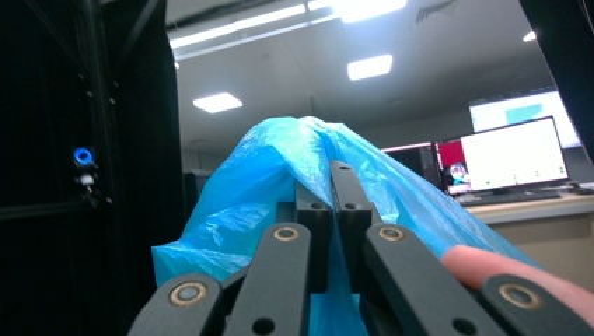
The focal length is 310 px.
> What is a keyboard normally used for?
Typing on a computer
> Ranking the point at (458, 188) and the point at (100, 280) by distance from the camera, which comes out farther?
the point at (458, 188)
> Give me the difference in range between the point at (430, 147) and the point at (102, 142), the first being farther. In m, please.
0.56 metres
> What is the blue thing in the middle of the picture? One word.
Bag
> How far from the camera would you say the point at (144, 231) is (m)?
1.39 metres
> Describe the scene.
A dark gripper with jointed fingers is pinching a thin, translucent blue plastic bag, and part of a person's finger shows at the lower right. Behind it is a room with bright ceiling lights and a desk with lit screens on the right. A dark frame or panel with a small glowing blue ring fills the left side.
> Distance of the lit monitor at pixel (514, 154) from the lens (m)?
1.72 metres
